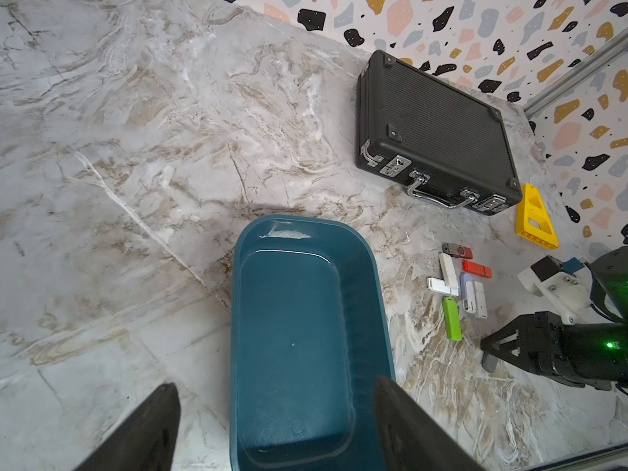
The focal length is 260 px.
Measure the width of the black briefcase from the image. Use a full sentence.
From the image, the width of the black briefcase is estimated at 307 mm.

Depth of the black briefcase from the viewer? Use a full sentence.
The distance from the camera to the black briefcase is 418 mm.

